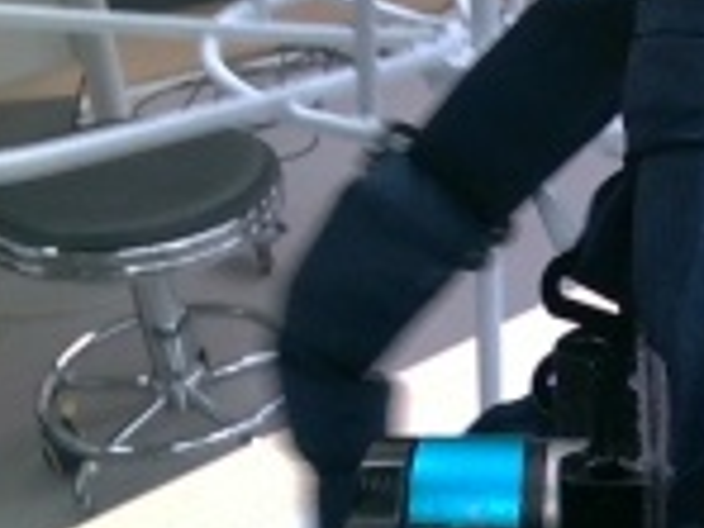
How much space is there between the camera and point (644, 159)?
0.095m

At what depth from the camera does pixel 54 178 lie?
121.5 cm

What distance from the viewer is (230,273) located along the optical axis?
185.0 cm

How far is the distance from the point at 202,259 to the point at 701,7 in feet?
3.451

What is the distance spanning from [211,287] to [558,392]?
1737 mm

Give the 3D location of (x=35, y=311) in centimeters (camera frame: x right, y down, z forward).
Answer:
(-48.2, 8.1, 179.3)

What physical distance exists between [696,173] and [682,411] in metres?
0.022

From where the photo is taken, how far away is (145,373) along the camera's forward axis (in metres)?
1.507

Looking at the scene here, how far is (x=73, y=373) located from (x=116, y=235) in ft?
1.364

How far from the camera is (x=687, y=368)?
88 millimetres

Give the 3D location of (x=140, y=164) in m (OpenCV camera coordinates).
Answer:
(-0.221, -0.106, 1.231)

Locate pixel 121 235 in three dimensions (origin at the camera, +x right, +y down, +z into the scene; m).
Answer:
(-0.217, -0.025, 1.102)

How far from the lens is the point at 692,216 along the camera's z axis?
9.0 cm

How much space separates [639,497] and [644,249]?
2.5 cm

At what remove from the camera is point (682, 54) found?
0.096m

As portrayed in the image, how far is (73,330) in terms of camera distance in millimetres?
1734

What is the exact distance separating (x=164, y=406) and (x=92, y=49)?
30.08 inches

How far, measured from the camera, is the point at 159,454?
131.9 cm
